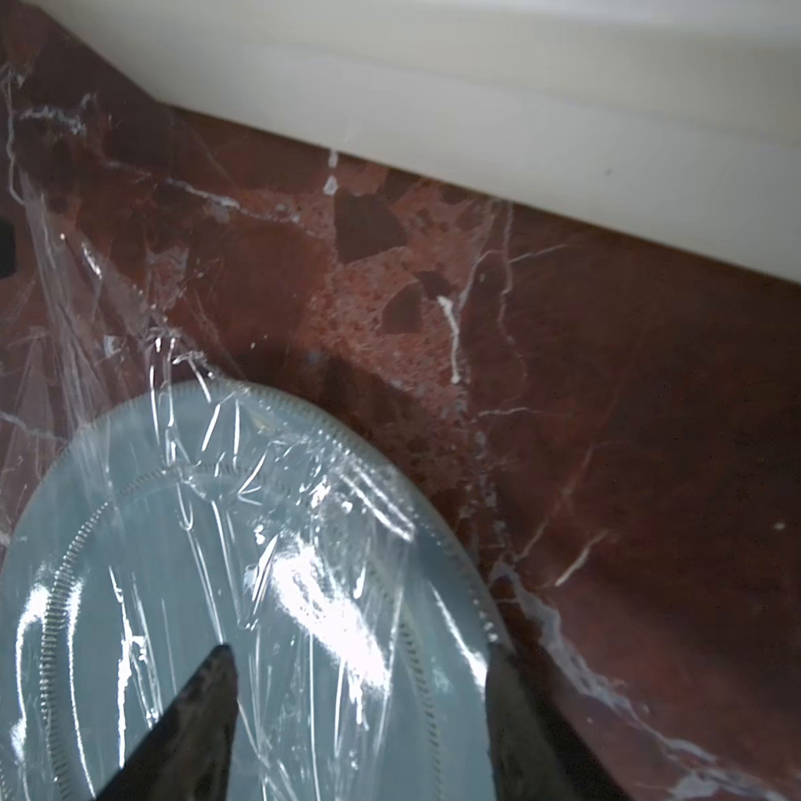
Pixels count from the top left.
Prompt: Robot self-check: advance 3.6 centimetres in gripper direction; still short of the plate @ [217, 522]?
Response: Yes

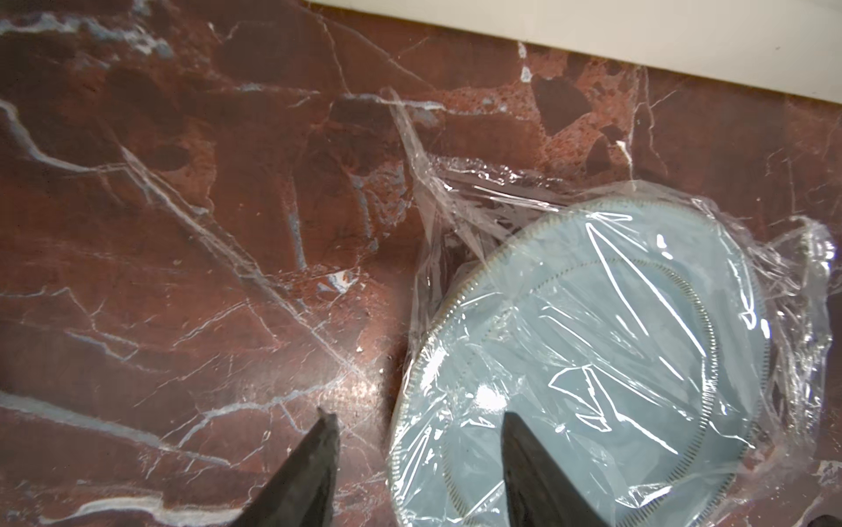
Prompt: Robot self-check: advance 10 centimetres in gripper direction; still short of the plastic wrap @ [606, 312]?
Response: No

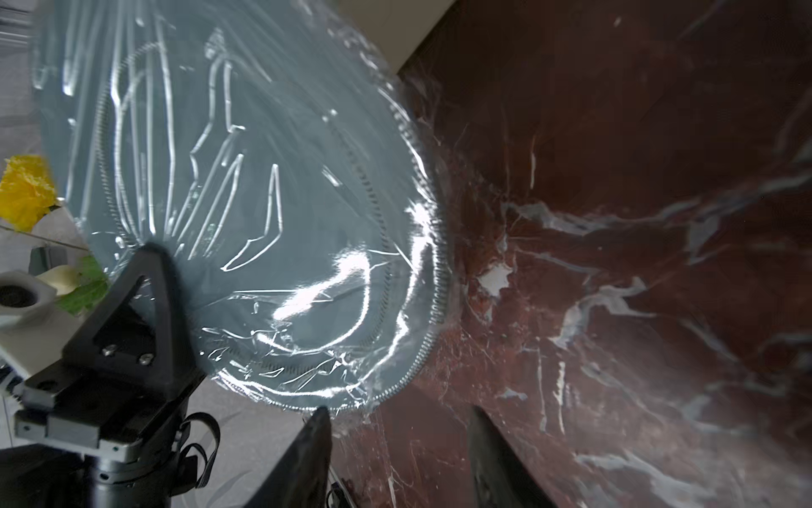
Prompt: Robot self-check: advance 3 centimetres in gripper direction; still short of the plastic wrap @ [232, 143]?
Response: Yes

